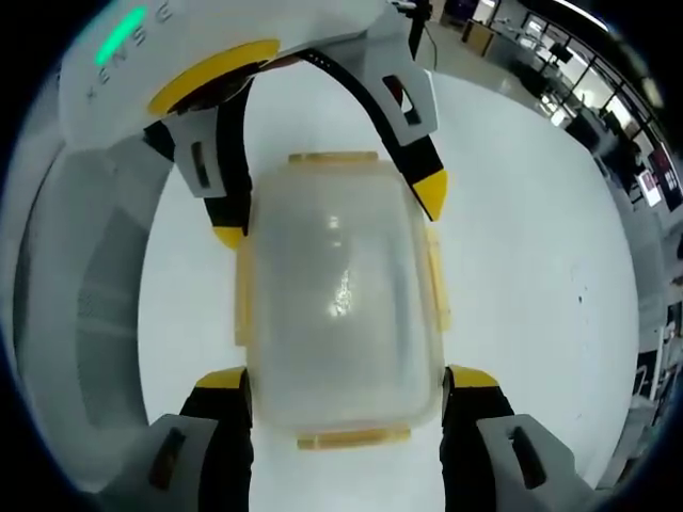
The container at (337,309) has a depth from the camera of 153 mm.
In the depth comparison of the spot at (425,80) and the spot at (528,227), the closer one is the spot at (425,80).
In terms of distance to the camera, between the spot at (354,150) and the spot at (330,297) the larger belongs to the spot at (354,150).
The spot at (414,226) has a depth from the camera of 168 mm.
